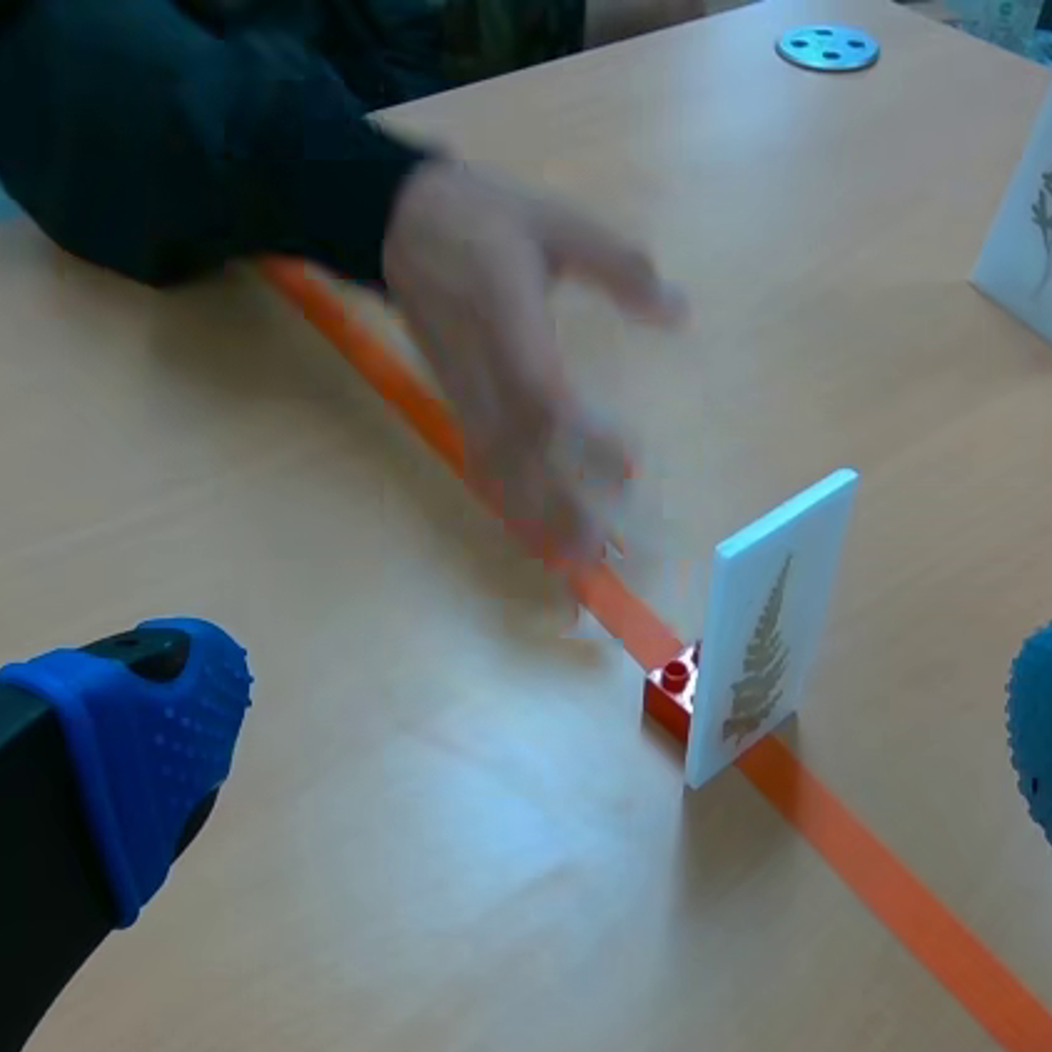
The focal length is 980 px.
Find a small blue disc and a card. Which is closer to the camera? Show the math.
Small blue disc: at (823, 46), depth: about 73.4 cm
Card: at (774, 636), depth: about 30.8 cm
Depths: 30.8 < 73.4
Closer to the camera: card
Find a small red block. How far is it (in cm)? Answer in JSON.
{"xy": [669, 691], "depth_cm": 34.2}
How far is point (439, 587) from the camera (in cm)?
39.0
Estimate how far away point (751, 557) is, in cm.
26.9
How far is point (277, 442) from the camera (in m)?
0.44
